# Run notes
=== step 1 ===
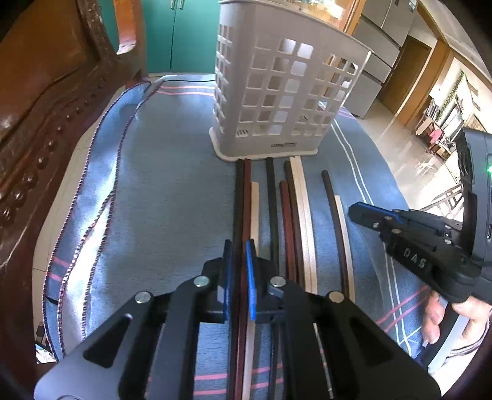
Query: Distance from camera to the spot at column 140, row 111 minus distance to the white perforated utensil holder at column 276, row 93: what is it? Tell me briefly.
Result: 0.049 meters more distance.
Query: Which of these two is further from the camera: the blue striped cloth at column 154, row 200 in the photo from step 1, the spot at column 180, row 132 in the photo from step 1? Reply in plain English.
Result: the spot at column 180, row 132 in the photo from step 1
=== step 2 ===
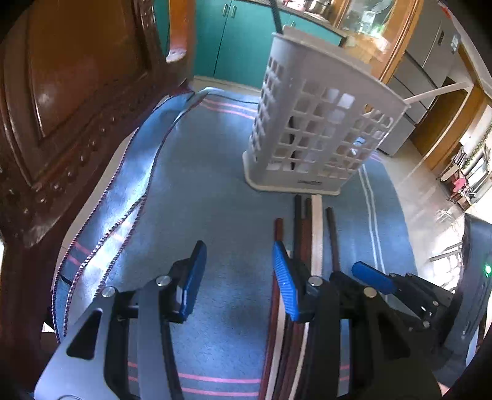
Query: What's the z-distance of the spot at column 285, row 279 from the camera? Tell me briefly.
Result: Estimated at 0.089 meters.
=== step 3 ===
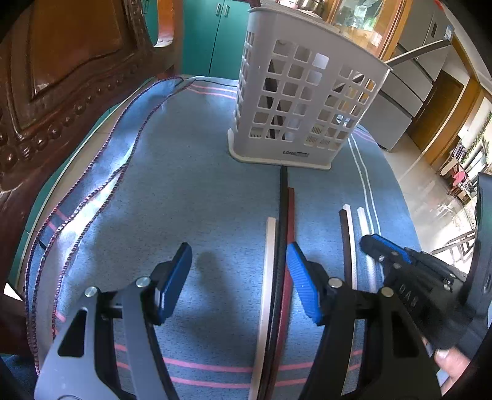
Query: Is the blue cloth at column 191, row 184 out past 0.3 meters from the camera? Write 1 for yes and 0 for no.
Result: 0
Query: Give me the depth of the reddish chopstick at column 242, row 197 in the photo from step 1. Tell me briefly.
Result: 0.170 meters or so.
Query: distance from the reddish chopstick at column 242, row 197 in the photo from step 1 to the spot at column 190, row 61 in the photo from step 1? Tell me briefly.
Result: 1.485 meters
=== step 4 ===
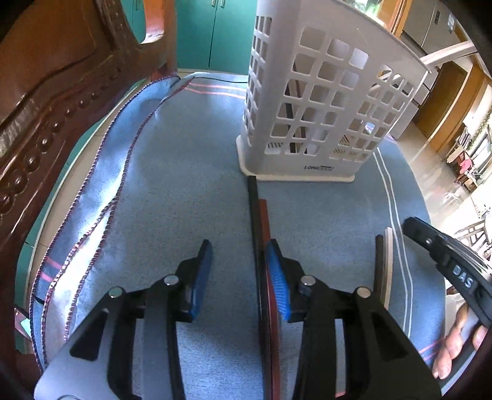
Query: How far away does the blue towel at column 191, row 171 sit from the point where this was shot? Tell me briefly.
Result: Close to 0.155 meters.
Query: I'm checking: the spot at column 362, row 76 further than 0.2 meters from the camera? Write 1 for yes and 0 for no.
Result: 0
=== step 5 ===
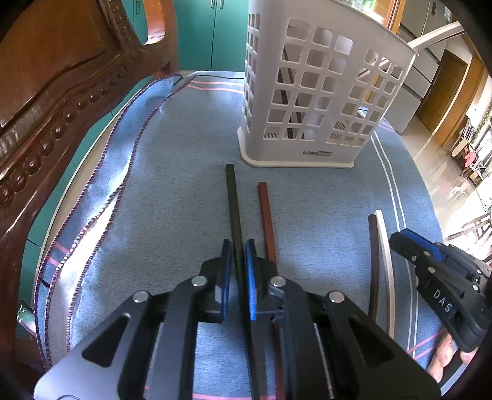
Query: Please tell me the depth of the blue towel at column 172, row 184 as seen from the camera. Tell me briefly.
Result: Close to 0.146 meters.
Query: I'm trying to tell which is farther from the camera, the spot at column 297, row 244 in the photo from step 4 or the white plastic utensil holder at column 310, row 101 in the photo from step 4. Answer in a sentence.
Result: The spot at column 297, row 244 in the photo from step 4 is further.
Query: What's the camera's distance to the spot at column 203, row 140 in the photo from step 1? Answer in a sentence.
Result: It's roughly 0.202 meters from the lens.
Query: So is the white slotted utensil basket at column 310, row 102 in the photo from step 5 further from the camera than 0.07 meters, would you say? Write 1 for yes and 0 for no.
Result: 1
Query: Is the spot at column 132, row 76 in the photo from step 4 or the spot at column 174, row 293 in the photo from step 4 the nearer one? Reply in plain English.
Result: The spot at column 174, row 293 in the photo from step 4, by the look of it.
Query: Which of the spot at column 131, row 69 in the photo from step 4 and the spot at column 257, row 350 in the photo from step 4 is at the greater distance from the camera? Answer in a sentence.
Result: The spot at column 131, row 69 in the photo from step 4 sits farther back.
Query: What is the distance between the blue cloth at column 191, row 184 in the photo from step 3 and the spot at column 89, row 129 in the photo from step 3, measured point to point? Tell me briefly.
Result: Estimated: 0.104 meters.
